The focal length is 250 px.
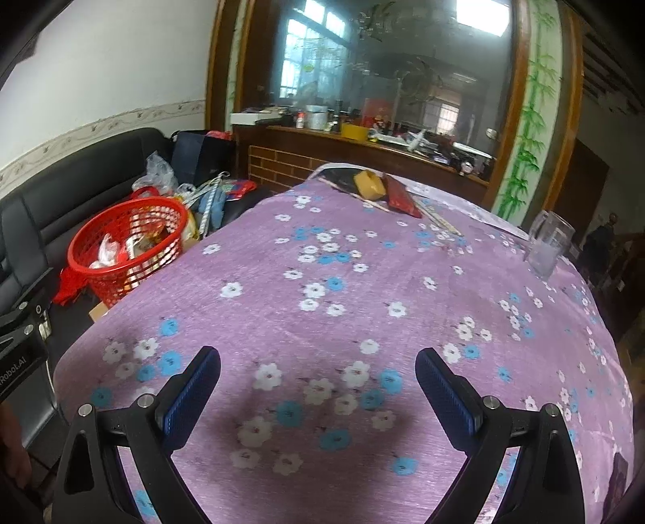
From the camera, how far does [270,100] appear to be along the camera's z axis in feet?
3.592

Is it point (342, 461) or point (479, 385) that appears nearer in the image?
point (342, 461)

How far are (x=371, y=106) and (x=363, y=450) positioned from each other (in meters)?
1.141

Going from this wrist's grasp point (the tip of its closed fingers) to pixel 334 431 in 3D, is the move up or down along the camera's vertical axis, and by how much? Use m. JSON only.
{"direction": "down", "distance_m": 0.081}

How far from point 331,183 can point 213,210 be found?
57.1 centimetres

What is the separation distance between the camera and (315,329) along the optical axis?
0.240 m

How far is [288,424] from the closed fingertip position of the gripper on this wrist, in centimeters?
8.6

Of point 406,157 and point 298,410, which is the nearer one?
point 298,410

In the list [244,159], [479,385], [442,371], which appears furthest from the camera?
[244,159]

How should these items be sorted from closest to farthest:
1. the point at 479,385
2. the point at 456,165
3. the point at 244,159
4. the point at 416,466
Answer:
the point at 416,466, the point at 479,385, the point at 456,165, the point at 244,159

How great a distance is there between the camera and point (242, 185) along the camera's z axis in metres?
1.051

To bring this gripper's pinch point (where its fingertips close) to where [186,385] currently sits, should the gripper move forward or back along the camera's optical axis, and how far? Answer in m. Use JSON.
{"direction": "back", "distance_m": 0.056}

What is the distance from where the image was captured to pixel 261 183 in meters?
1.172

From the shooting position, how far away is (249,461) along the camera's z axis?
0.447ft

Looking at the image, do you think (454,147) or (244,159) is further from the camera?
(244,159)

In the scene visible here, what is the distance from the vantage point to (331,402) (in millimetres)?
184

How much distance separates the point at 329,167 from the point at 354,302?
44.6 cm

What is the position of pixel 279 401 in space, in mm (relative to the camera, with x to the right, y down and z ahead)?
(-30, 98, 179)

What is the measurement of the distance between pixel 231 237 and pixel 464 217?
58.7cm

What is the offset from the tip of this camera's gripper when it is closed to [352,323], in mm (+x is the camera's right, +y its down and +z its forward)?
(35, 11, 124)

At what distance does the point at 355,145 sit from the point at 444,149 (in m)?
0.346

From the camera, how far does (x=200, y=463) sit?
126 millimetres

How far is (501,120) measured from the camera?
615 mm

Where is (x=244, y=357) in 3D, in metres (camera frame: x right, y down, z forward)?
(-0.065, 0.070, 0.206)

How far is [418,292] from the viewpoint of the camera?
0.305 meters

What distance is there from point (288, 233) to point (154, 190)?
853 mm

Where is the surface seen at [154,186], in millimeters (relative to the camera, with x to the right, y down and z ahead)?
(-712, -401, 850)
